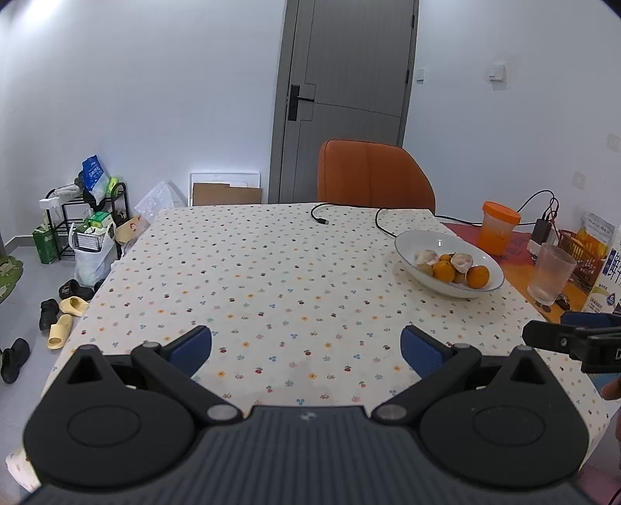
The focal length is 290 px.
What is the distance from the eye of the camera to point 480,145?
1.13m

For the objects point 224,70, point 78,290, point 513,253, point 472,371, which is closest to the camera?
point 472,371

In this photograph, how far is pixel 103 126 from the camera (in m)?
1.44

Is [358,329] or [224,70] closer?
[358,329]

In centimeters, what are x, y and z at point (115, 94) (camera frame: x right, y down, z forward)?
(-128.1, -108.8, 135.8)

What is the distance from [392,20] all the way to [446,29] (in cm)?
44.6

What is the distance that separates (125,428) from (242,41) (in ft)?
6.45

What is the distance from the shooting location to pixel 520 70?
0.77 m

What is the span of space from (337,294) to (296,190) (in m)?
1.61

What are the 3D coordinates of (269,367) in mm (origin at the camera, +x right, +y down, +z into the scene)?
(-40, 110, 279)

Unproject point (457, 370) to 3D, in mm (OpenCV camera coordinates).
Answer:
(46, 34, 76)

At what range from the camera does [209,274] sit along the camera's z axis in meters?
0.41

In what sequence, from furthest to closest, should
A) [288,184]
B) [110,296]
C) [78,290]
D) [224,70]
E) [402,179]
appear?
[288,184] → [224,70] → [78,290] → [402,179] → [110,296]

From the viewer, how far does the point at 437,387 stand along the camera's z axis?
6.9 centimetres

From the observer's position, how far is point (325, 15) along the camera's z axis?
4.465 ft

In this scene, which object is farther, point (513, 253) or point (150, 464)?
point (513, 253)

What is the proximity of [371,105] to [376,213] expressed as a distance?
1.37m

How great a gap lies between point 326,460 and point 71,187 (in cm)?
218.8

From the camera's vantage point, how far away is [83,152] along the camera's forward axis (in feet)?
4.85

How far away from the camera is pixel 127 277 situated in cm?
37.7

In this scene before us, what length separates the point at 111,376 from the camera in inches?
2.48

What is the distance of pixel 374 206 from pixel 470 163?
28.57 inches
